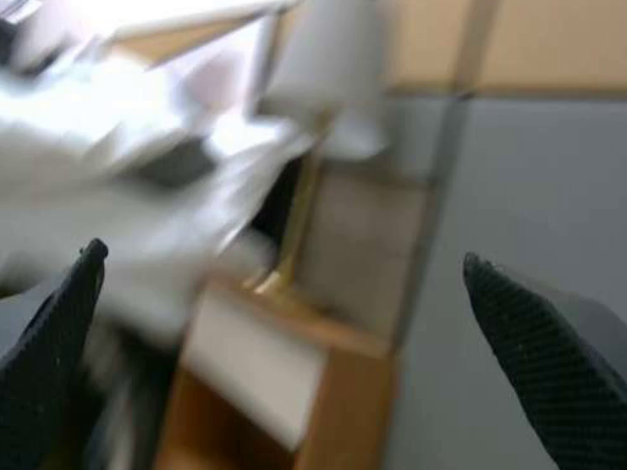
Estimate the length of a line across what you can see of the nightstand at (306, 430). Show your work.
Actual size ~ 52.1 cm
Endpoints: (170, 400), (382, 448)
Apparent size = sqrt((382 - 170)**2 + (448 - 400)**2) = 217 px
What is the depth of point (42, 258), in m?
0.77
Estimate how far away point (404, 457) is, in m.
0.94
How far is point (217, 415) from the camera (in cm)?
111.5
